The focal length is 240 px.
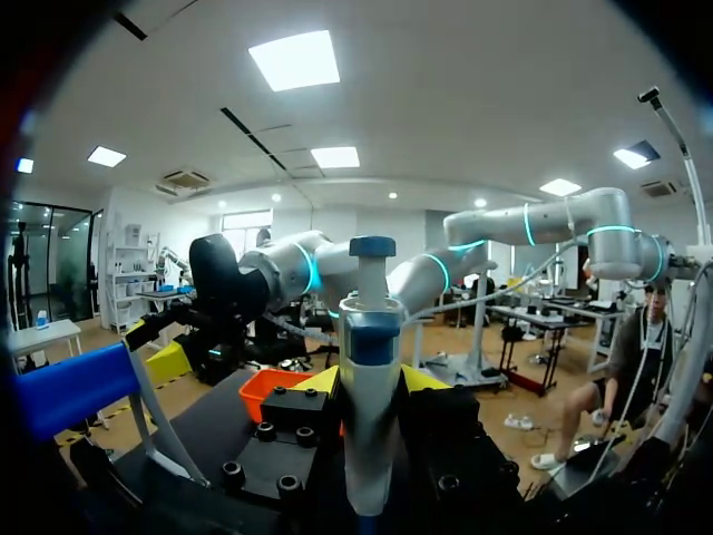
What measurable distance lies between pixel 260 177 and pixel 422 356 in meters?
3.801

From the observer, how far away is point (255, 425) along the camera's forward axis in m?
0.433

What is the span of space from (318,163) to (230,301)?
341.7cm

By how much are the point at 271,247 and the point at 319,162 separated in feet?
10.407

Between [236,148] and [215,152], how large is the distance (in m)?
0.323

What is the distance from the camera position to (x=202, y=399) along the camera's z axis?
47.3 centimetres

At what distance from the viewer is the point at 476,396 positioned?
183.4 cm

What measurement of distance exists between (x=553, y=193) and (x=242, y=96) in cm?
491.9

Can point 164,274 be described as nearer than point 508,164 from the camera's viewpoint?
Yes

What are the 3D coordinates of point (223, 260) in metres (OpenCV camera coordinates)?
(-0.153, -0.020, 0.216)

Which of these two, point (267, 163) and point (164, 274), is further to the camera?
point (267, 163)

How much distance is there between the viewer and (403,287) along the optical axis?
1.371ft

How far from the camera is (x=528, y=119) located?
5.077 ft

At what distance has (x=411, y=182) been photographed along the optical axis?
12.078 ft

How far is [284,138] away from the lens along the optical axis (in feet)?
7.633

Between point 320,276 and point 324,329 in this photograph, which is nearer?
point 320,276

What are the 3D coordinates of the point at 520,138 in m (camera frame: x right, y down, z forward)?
(1.753, -1.611, 1.939)

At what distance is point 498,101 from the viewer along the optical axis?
1.442 m

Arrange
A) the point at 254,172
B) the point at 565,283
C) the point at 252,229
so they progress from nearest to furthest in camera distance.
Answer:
the point at 254,172
the point at 565,283
the point at 252,229

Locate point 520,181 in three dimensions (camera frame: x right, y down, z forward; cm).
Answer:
(257.1, -164.9, 313.3)

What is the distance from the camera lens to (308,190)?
403.7 cm

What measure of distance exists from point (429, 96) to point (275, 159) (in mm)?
2262

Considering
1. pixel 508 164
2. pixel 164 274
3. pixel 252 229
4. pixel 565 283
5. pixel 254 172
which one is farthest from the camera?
pixel 252 229
